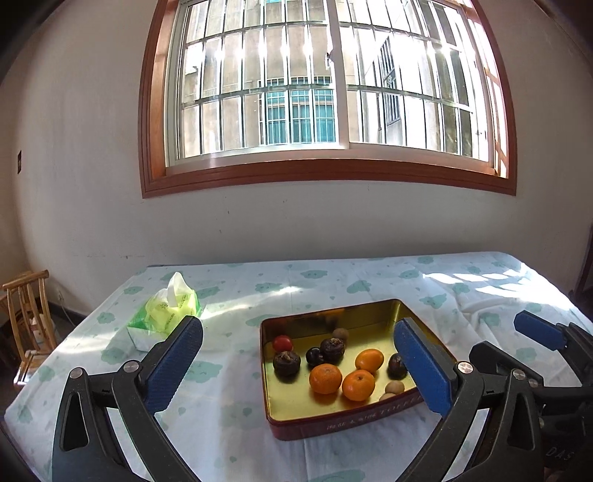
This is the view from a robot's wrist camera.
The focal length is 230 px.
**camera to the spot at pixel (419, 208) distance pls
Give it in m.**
0.690 meters from the camera.

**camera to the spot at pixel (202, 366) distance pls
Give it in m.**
0.290 meters from the camera.

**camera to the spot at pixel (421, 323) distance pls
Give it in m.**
0.293 meters from the camera.

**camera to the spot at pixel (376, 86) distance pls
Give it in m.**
0.740 meters from the camera.

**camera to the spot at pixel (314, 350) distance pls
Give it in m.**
0.298 meters from the camera.

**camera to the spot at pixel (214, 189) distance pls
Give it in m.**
0.712 meters from the camera.

